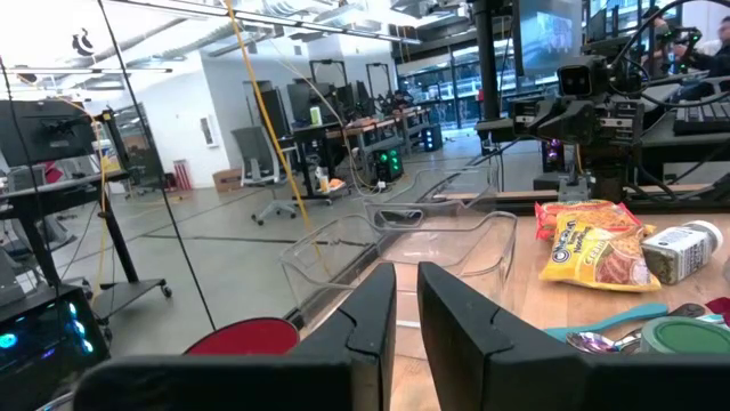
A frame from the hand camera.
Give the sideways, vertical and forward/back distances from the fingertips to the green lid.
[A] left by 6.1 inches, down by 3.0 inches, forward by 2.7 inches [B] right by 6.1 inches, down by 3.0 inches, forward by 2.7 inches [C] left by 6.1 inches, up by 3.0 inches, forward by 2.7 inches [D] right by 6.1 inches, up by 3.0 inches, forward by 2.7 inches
B
